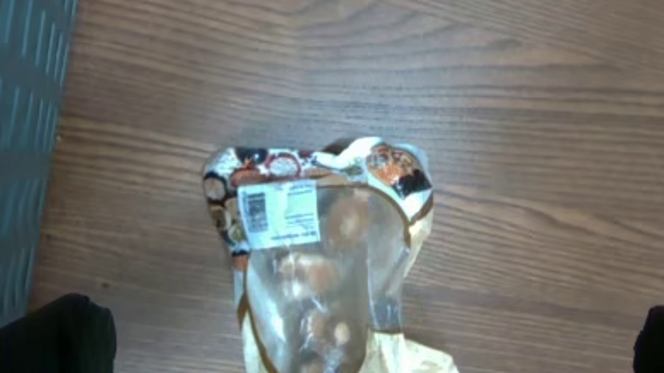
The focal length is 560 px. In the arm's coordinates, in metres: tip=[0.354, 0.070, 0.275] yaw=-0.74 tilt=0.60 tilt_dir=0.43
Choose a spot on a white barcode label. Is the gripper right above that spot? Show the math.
White barcode label: at (278, 206)
Spot straight below the gripper: (260, 225)
Error right in the image ≈ 0.009 m
Error up in the image ≈ 0.012 m
Image right, in the arm's axes = (cos(yaw), sin(yaw)) = (cos(-0.74), sin(-0.74)) = (0.738, -0.674)
Image up, in the arm's axes = (-sin(yaw), cos(yaw)) = (0.674, 0.738)
Move = error right × image right + error up × image up = 0.009 × (0.738, -0.674) + 0.012 × (0.674, 0.738) = (0.015, 0.003) m
New position = tip + move = (0.354, 0.070) + (0.015, 0.003) = (0.369, 0.073) m
Distance to move = √(0.015² + 0.003²) = 0.015 m
Lined up (within 0.02 m)? 0.015 < 0.02, so yes
